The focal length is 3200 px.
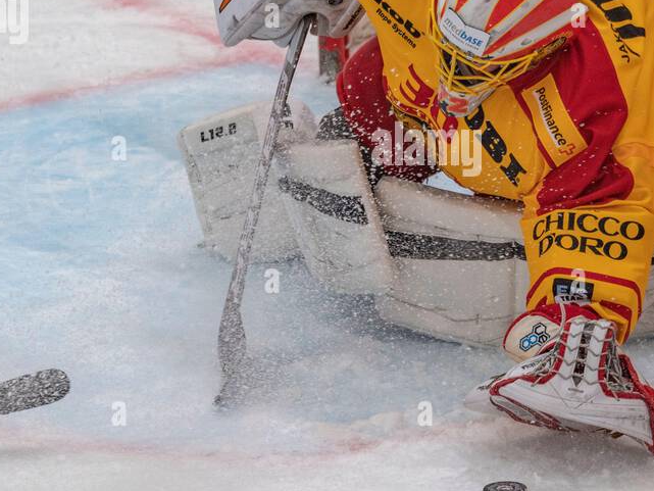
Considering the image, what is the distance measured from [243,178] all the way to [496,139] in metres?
1.01

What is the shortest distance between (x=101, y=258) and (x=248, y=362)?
0.88 meters

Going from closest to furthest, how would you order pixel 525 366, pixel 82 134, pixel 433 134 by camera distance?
pixel 525 366 < pixel 433 134 < pixel 82 134

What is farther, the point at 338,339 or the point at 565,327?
the point at 338,339

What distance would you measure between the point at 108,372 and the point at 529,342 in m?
0.98

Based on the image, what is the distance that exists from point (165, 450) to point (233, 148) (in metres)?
1.20

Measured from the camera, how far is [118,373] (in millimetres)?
5271

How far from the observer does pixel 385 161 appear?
5728mm

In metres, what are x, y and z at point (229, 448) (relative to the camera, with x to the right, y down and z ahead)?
(-0.15, 0.30, 4.80)

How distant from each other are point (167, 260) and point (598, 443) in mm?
1512

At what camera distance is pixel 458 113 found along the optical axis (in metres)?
4.88

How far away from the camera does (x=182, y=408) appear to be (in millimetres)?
5053

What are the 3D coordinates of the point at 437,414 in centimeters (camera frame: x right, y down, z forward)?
(17, 27, 505)

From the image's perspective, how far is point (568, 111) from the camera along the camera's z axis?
4.70 meters

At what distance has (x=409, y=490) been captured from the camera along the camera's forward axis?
4.51m

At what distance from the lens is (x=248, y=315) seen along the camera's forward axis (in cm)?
568

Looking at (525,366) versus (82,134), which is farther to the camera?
(82,134)

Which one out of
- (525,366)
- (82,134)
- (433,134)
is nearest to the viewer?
(525,366)

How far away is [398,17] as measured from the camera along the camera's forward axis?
17.1 ft

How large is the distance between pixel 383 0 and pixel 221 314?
2.33ft

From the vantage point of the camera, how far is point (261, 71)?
798 cm

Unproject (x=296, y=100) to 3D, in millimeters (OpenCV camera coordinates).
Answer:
(-55, -259, 5736)
